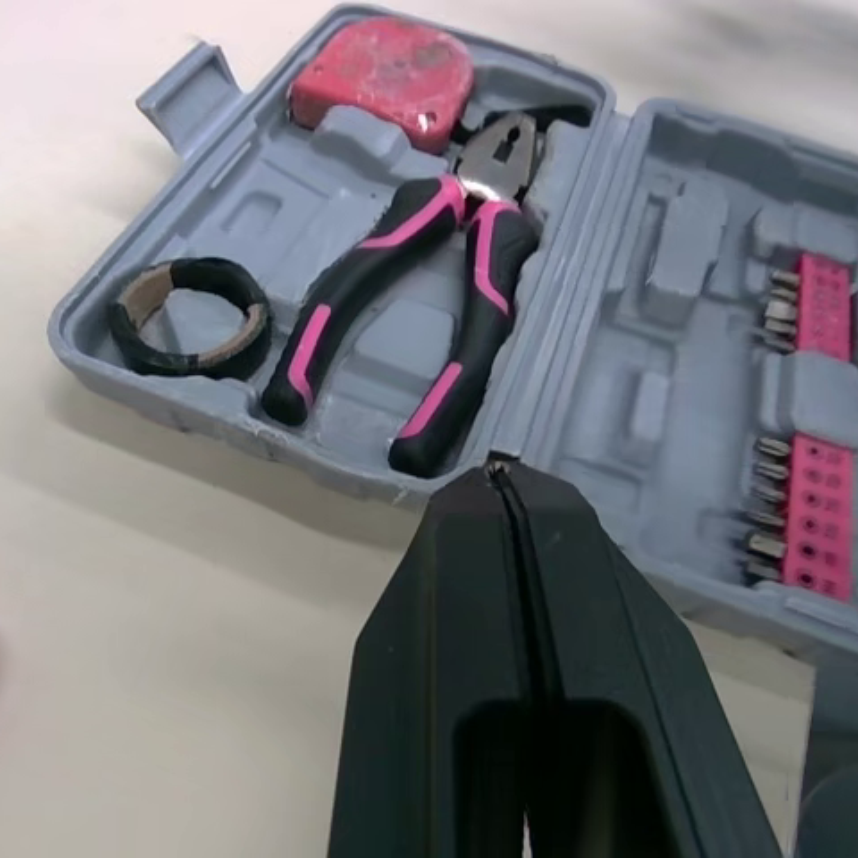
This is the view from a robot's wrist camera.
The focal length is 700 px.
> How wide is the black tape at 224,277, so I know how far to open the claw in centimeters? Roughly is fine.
4 centimetres.
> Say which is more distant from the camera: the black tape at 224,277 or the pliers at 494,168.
The pliers.
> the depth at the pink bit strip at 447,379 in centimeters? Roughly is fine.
19 centimetres.
